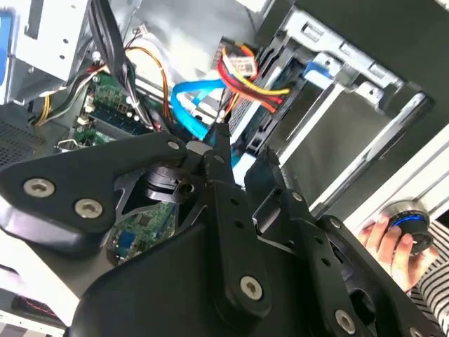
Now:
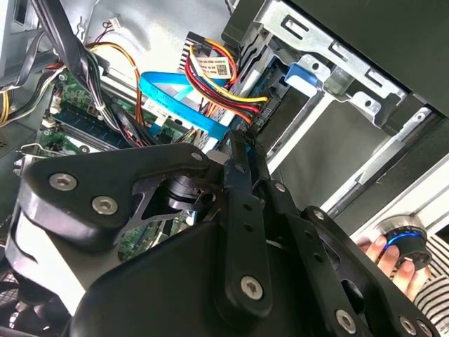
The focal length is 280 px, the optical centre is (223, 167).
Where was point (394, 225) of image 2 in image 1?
[398, 209]
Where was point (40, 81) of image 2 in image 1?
[75, 83]
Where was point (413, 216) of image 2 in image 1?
[416, 201]
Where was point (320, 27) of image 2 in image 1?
[332, 31]
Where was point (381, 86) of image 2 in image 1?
[382, 77]
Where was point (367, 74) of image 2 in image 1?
[371, 67]
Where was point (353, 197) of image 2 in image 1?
[360, 172]
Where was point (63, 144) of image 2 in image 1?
[94, 140]
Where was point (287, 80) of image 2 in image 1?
[305, 75]
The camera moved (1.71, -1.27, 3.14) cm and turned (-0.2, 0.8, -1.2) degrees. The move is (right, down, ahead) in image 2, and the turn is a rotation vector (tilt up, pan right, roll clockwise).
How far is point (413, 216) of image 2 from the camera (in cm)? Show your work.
Same point in image 1: (416, 201)
Lens distortion: small
Corrected for the turn = (416, 201) rotated by (0.2, -0.8, 1.2) degrees = (409, 204)
Disparity in y = 204 − 216 = -12 px
Pixels from centre = 204 − 167 = 37 px
Depth = (focal length × move down − pixels from centre × move ahead) / disparity = (280 × (-1.27) − 37 × 3.14) / (-12) = (-355.6 − 116.18) / (-12) = -471.78 / (-12) = 39.3 cm
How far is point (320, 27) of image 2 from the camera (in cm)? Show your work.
Same point in image 1: (332, 31)
Lens distortion: small
Corrected for the turn = (332, 31) rotated by (0.2, -0.8, 1.2) degrees = (331, 33)
Disparity in x = 331 − 320 = 11 px
Pixels from centre = 331 − 223 = 108 px
Depth = (focal length × move right − pixels from centre × move ahead) / disparity = (280 × 1.71 − 108 × 3.14) / 11 = (478.8 − 339.12) / 11 = 139.68 / 11 = 12.7 cm
